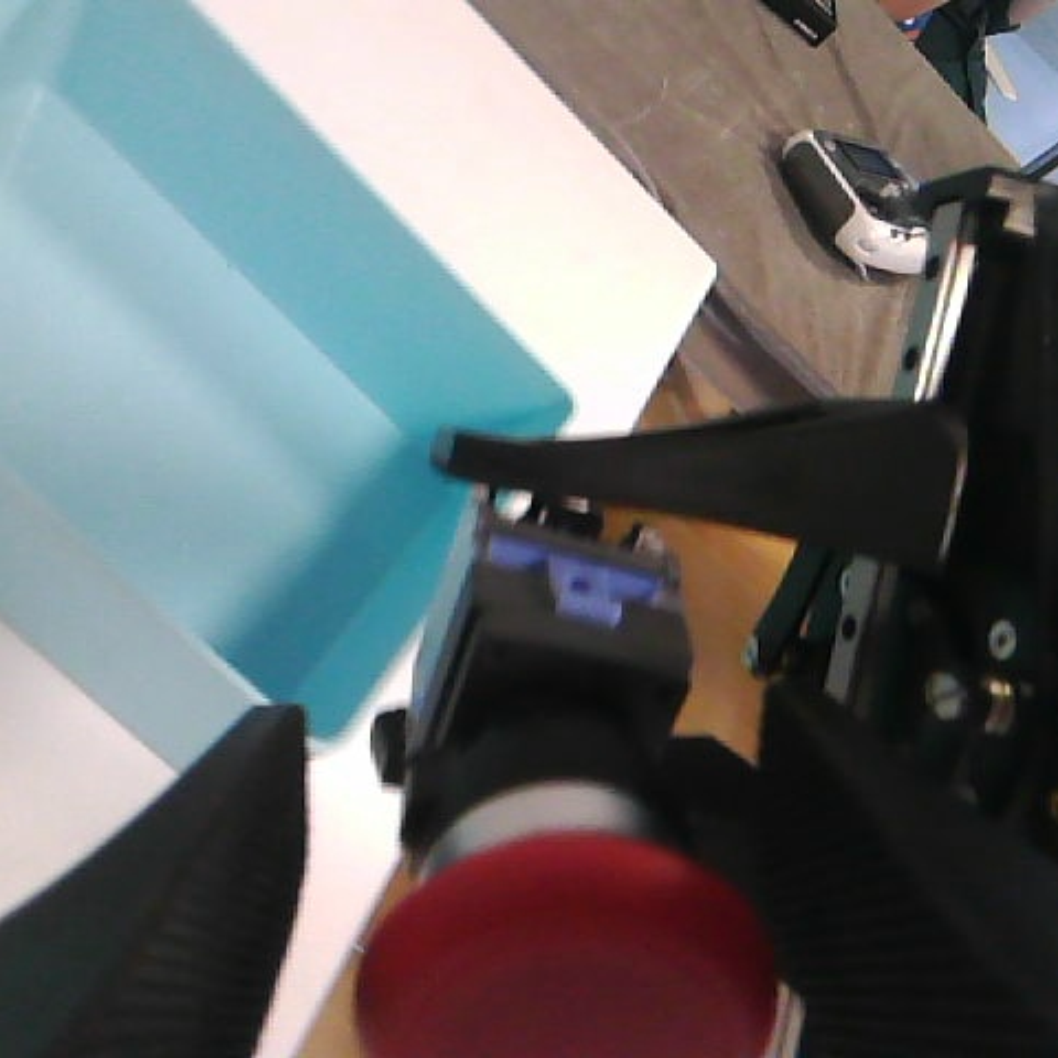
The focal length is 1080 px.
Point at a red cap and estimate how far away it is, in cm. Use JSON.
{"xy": [558, 946], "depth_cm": 9.6}
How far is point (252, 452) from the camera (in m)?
0.54
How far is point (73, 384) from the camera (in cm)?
49.7
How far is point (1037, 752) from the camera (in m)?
0.16
